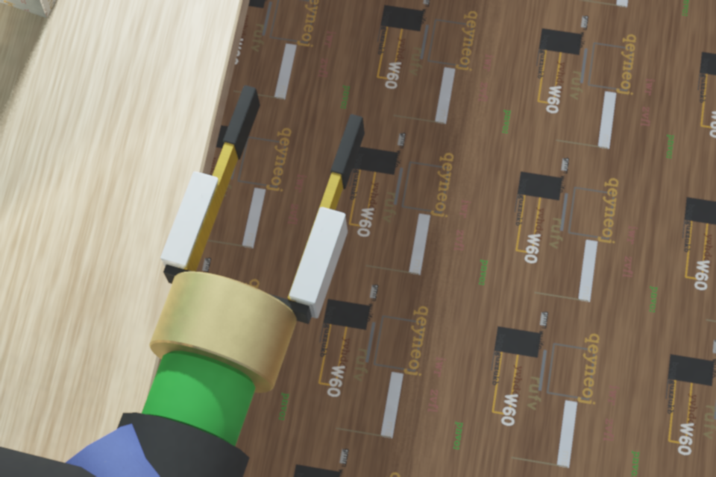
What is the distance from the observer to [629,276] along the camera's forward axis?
2.019 meters

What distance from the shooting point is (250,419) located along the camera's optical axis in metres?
1.950

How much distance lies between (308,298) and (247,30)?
4.217 feet

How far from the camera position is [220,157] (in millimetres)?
956

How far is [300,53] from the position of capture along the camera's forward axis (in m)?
2.144

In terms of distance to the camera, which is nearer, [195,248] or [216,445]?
[216,445]

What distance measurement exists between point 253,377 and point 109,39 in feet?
1.016

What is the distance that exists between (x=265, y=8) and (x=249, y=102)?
1.228 metres

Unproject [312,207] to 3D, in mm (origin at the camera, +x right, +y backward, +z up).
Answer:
(-59, -2058, 40)

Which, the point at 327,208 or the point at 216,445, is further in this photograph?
the point at 327,208

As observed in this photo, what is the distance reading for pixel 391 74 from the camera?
2131 mm

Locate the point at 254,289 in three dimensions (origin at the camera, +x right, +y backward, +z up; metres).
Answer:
(-0.059, -0.900, -0.029)

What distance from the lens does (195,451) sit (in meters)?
0.868

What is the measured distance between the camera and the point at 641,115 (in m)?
2.105

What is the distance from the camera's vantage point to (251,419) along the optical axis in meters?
1.951

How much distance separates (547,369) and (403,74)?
452mm

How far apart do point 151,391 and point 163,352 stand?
0.096 feet

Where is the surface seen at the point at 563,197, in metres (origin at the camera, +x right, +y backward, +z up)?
(0.269, -2.060, 0.053)

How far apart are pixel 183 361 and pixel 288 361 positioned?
1087mm

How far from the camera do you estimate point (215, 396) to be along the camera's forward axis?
88.9cm
